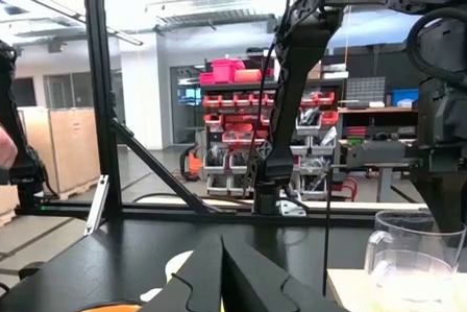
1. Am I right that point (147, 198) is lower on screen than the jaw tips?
no
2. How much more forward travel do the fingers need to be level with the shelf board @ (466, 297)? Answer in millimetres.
203 mm
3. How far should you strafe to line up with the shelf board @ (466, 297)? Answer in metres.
right: 0.293 m
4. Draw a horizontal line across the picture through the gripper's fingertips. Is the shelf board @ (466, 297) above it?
no
